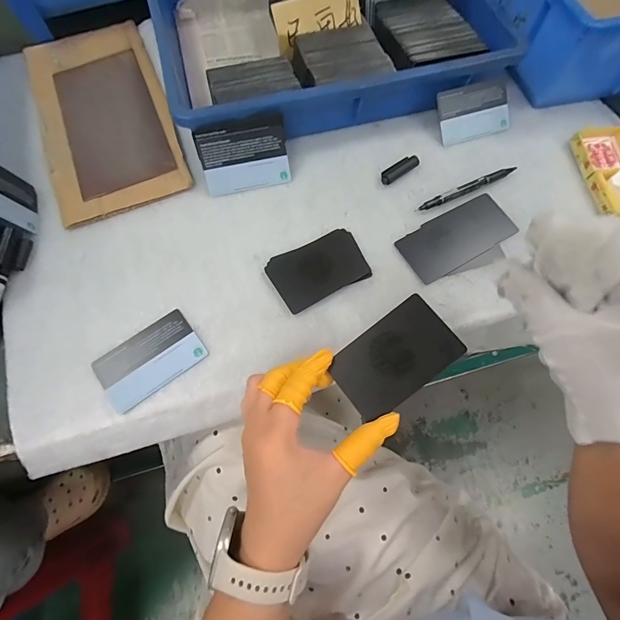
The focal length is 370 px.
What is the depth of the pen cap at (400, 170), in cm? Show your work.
Edge pixels: (381, 181), (417, 157)
Actual size ≈ 4.7 cm
Size in the image = √((417 - 381)² + (181 - 157)²) = 43 px
Depth = focal length · actual size / size in the image = 370 · 4.7 / 43 = 40.4 cm
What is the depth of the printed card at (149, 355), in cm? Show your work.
Edge pixels: (105, 393), (195, 332)
Actual size ≈ 9.4 cm
Size in the image = √((195 - 105)² + (393 - 332)²) = 109 px
Depth = focal length · actual size / size in the image = 370 · 9.4 / 109 = 31.9 cm
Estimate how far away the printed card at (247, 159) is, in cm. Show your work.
Edge pixels: (198, 156), (286, 139)
Actual size ≈ 9.0 cm
Size in the image = √((286 - 198)² + (156 - 139)²) = 90 px
Depth = focal length · actual size / size in the image = 370 · 9.0 / 90 = 37.0 cm
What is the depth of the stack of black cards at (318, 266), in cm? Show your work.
Edge pixels: (276, 289), (359, 247)
Actual size ≈ 8.9 cm
Size in the image = √((359 - 276)² + (289 - 247)²) = 93 px
Depth = focal length · actual size / size in the image = 370 · 8.9 / 93 = 35.4 cm
